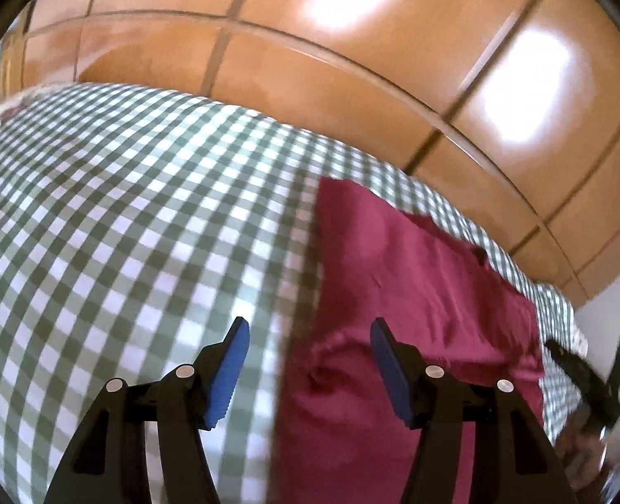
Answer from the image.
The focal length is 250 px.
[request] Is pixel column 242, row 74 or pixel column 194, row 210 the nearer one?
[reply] pixel column 194, row 210
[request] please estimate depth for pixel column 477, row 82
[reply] approx. 29.7 centimeters
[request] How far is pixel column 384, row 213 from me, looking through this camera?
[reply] approx. 24.3 centimeters
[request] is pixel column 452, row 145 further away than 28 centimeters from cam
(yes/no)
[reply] yes
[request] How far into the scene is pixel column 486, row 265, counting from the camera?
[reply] approx. 34.4 centimeters
